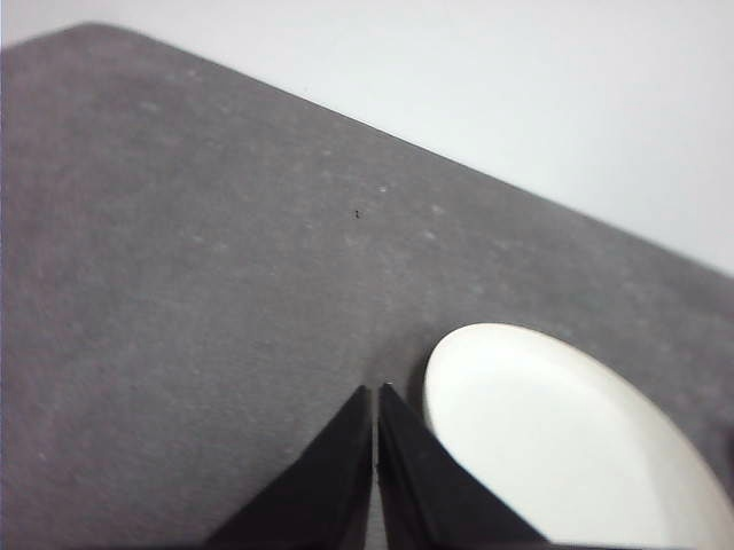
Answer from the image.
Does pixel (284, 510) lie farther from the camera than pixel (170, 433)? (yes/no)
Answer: no
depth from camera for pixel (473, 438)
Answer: About 0.300 m from the camera.
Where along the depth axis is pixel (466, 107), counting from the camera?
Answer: The camera is 0.685 m from pixel (466, 107).
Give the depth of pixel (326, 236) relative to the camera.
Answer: The camera is 0.423 m from pixel (326, 236).
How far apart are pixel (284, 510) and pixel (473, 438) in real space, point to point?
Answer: Close to 0.244 m.
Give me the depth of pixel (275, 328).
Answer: 0.311 m from the camera.
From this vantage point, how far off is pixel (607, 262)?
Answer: The camera is 0.652 m from pixel (607, 262).
